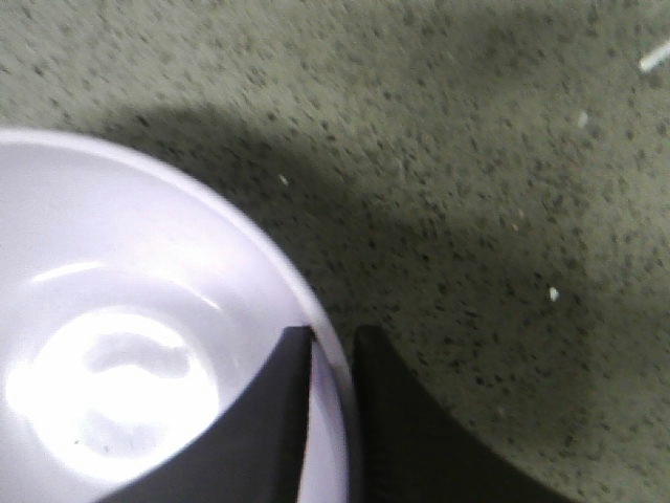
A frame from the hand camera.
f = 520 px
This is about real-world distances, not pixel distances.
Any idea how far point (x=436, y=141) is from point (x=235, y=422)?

10.6 cm

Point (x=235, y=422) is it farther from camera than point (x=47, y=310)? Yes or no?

no

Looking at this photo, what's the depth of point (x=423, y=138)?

15.5 cm

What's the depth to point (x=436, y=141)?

15.5 cm

